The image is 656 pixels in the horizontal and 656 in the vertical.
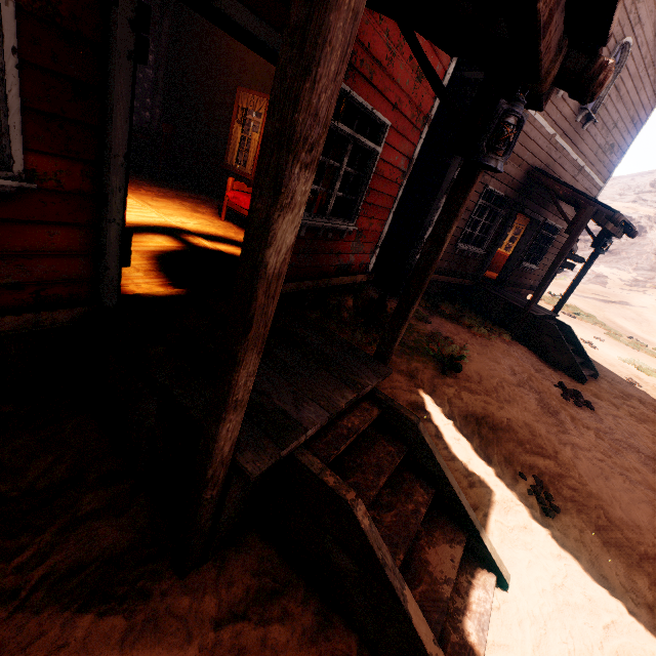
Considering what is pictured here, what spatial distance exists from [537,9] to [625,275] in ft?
151

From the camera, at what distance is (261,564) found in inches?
89.1

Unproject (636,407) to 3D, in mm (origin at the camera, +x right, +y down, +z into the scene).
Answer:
(7402, 1909, 7883)

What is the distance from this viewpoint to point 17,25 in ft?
5.40

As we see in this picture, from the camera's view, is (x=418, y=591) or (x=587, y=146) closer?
(x=418, y=591)

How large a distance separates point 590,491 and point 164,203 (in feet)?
26.5

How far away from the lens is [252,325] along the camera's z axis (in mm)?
1282

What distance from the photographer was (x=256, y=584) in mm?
2133

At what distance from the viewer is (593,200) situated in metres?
7.55

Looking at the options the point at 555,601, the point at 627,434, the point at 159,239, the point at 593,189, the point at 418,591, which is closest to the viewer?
the point at 418,591

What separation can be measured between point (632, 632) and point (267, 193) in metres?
4.39

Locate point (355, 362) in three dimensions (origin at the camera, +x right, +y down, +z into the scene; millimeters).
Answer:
(269, 340, 3248)

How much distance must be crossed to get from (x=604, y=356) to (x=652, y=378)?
1566mm

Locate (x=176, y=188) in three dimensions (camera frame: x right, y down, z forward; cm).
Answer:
(-357, -330, 775)

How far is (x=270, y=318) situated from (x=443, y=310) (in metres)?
8.06

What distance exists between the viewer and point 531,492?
12.2 feet

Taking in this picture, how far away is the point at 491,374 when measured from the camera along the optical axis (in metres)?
5.96

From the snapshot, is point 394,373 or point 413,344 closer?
point 394,373

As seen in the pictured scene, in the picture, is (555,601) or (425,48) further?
(425,48)

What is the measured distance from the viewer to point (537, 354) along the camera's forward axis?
8805 mm

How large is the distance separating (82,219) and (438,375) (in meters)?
4.72

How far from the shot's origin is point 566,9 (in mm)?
1865

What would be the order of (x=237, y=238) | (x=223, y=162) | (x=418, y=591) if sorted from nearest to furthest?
1. (x=418, y=591)
2. (x=237, y=238)
3. (x=223, y=162)
